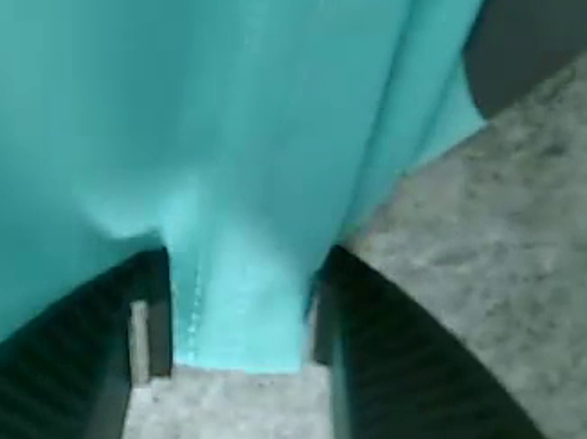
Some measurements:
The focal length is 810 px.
What's the z-distance of point (143, 8) from the camera (centimeters)? Answer in JSON. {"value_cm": 10.4}
Is point (294, 292) in excess of 20 centimetres from the lens? Answer in JSON. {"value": false}
What depth does the camera see point (209, 328) at (centimeters)? Answer in JSON. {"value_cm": 12.4}
If you measured straight from point (474, 371) to point (209, 328) with a ruler, what would you get (centimeters)? Answer in JSON. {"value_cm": 4.0}
